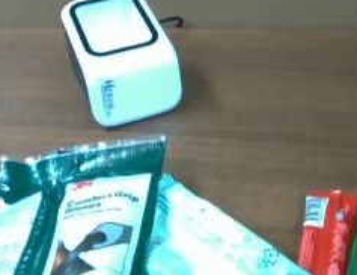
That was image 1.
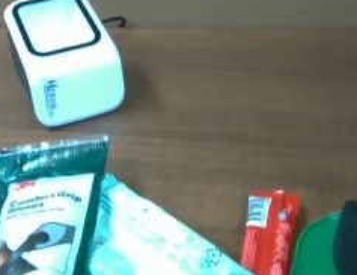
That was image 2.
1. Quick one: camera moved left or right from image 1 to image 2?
right
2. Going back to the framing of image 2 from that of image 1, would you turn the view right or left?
right
